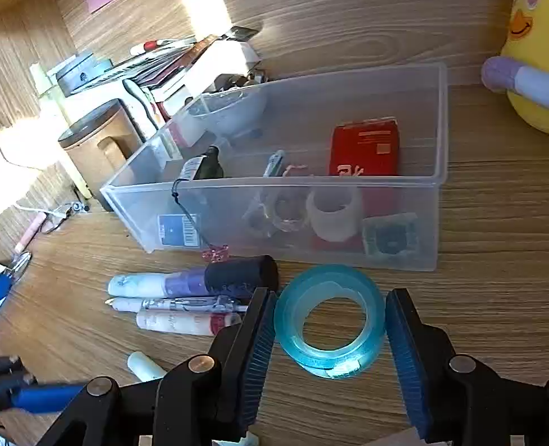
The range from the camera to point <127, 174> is 285 mm.
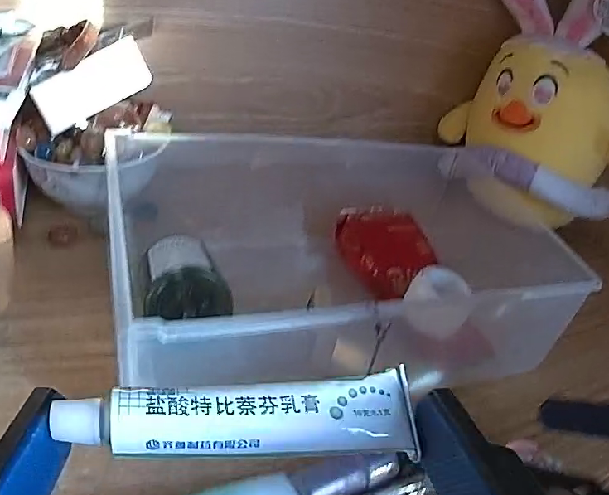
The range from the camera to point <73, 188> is 296 mm.
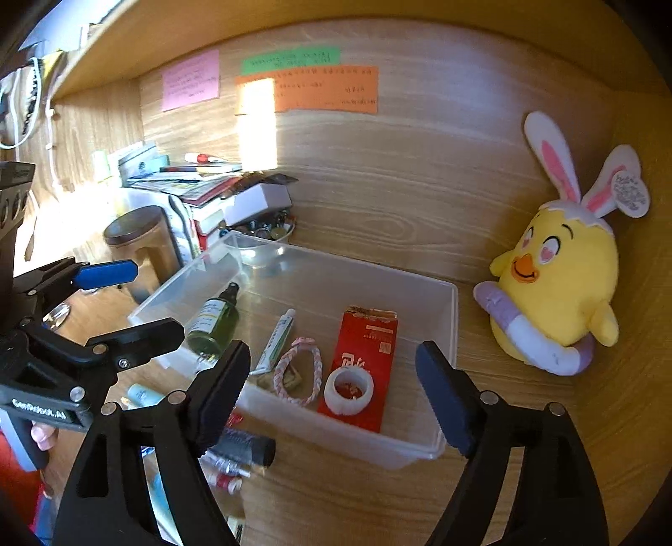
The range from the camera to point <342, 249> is 387 mm.
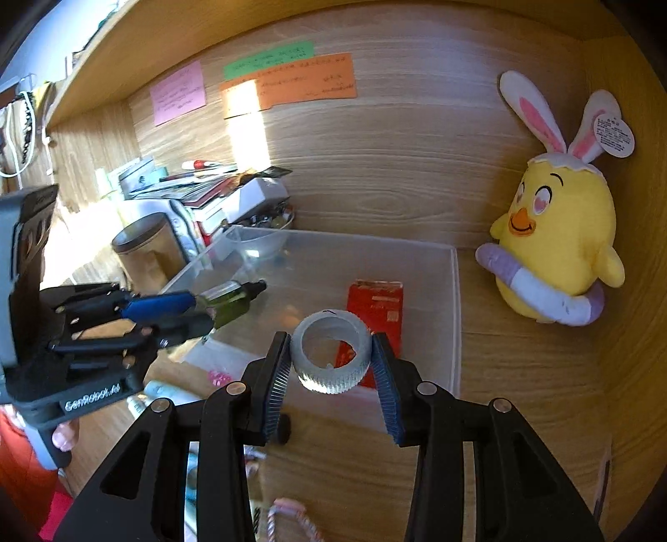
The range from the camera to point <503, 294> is 235 mm.
